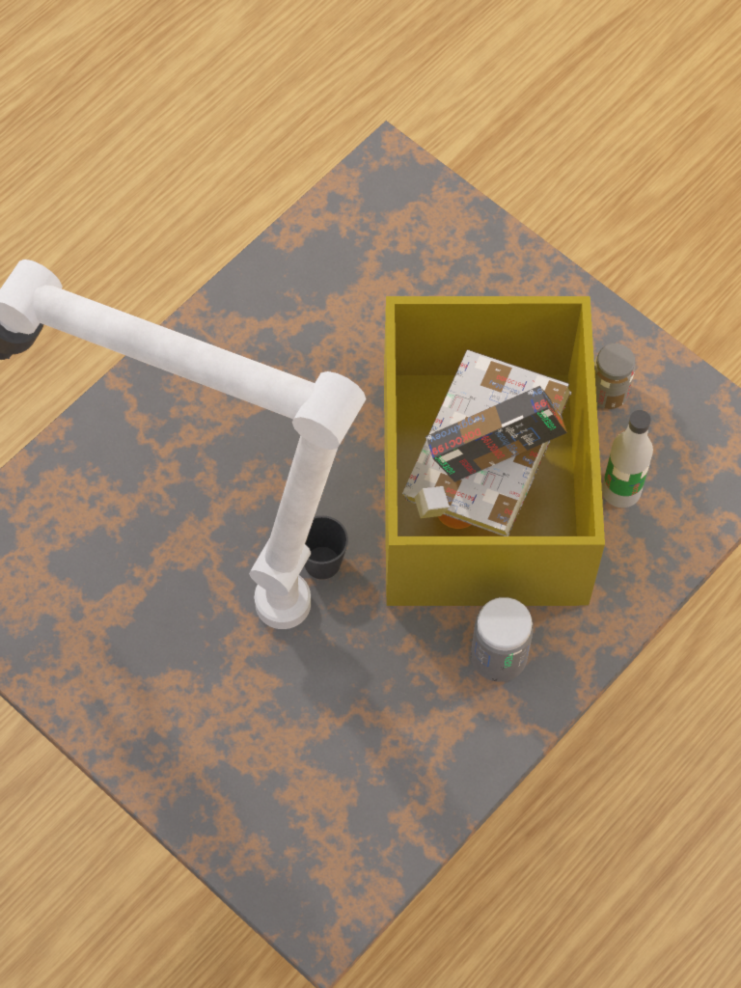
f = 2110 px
Query: Work out how much farther the jar @ column 614, row 375 lies from the camera than the point at column 5, row 352 does. (in m) Tell me briefly.
Result: Around 0.5 m deeper.
Query: Tell me how far into the scene the block @ column 431, row 502 sits, measured from the camera. (in m) Answer in a sentence.
Result: I'd estimate 3.0 m.
Query: Let me know the depth of the point at column 423, row 390. (in m) Tell me briefly.
Result: Maybe 3.3 m.
Query: The point at column 312, row 570 and the point at column 618, row 25: which one is nearer to the camera? Answer in a sentence.
Result: The point at column 312, row 570 is closer to the camera.
Query: Measure the block @ column 431, row 502 to the bottle @ column 628, row 462, straight line. (in m) Tell me briefly.
Result: approx 0.3 m
Query: Tell me if the point at column 208, row 878 is nearer to the camera than 6 m.
Result: yes
Query: Check whether the distance from the camera to the bottle @ column 628, row 462 exceeds 2 m.
Result: yes
